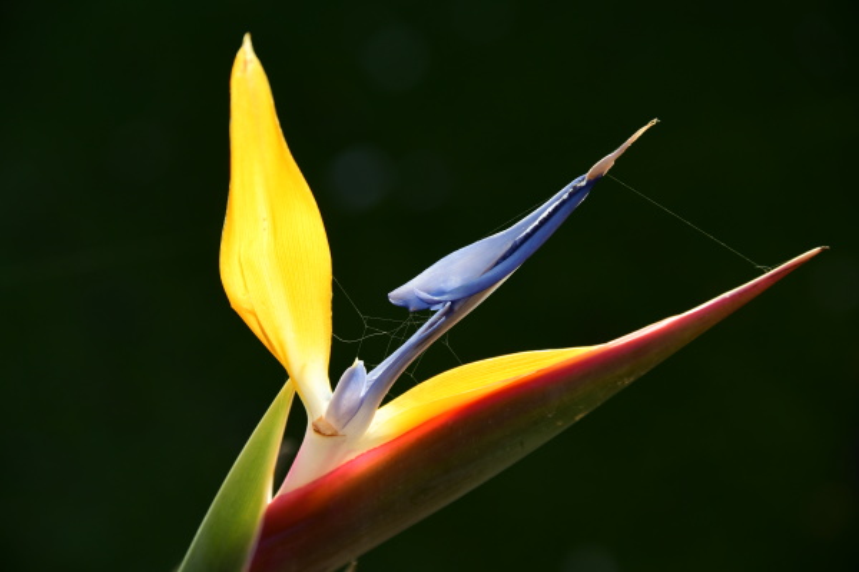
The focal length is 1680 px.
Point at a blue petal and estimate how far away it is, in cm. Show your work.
Position in the image: (490, 255)
Endpoints: (397, 305), (599, 178)
Apparent span = √((599 − 397)² + (305 − 178)²) = 239 px
Real span ≈ 5.8 cm
Distance from the camera = focal length × real span / apparent span = 1680 × 5.8 / 239 = 40.8 cm
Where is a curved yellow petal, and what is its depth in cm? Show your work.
Position in the image: (275, 239)
Endpoints: (246, 36), (312, 416)
Apparent span = √((312 − 246)² + (416 − 36)²) = 386 px
Real span ≈ 9.7 cm
Distance from the camera = focal length × real span / apparent span = 1680 × 9.7 / 386 = 42.2 cm
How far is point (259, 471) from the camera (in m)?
0.401
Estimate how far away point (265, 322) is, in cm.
42.1
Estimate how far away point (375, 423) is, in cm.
42.1
